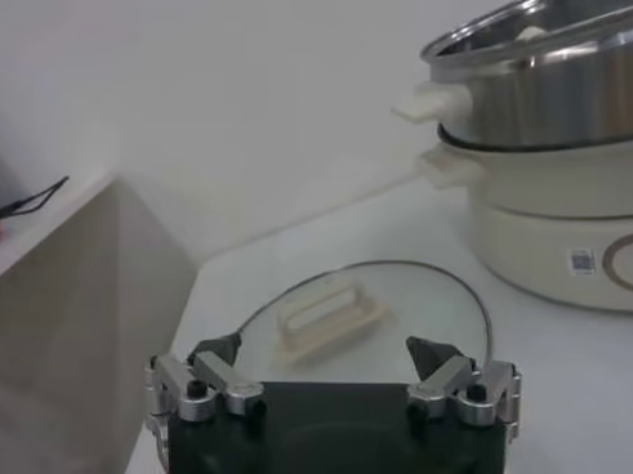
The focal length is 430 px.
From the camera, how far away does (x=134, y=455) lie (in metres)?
0.404

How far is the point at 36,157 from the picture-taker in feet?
2.190

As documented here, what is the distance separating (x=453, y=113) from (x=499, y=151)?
4.5 cm

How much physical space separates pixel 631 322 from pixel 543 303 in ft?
0.210

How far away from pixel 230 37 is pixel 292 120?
0.147 metres

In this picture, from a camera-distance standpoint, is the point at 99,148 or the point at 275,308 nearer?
the point at 275,308

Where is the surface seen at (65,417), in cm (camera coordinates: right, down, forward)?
(-54.1, 38.9, 89.2)

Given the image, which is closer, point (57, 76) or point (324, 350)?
point (324, 350)

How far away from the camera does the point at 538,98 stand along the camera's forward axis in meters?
0.272

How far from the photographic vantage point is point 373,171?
0.702 m

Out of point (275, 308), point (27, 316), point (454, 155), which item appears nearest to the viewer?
point (454, 155)

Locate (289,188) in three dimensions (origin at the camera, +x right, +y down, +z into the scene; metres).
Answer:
(-0.045, -0.080, 0.708)

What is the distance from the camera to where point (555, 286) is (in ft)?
1.148

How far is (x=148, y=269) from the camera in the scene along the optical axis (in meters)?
0.757

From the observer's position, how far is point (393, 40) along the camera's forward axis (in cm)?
62.1

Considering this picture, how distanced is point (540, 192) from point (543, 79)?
85 millimetres

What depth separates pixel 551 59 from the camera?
0.834 ft

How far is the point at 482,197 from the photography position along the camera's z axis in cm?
37.0

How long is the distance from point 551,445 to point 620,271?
0.133 meters

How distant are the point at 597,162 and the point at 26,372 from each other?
1.003 m

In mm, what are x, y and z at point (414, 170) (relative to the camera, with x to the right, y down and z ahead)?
(161, -109, 702)

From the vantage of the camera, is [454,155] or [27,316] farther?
[27,316]

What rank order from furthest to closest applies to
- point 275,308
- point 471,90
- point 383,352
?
point 275,308
point 383,352
point 471,90
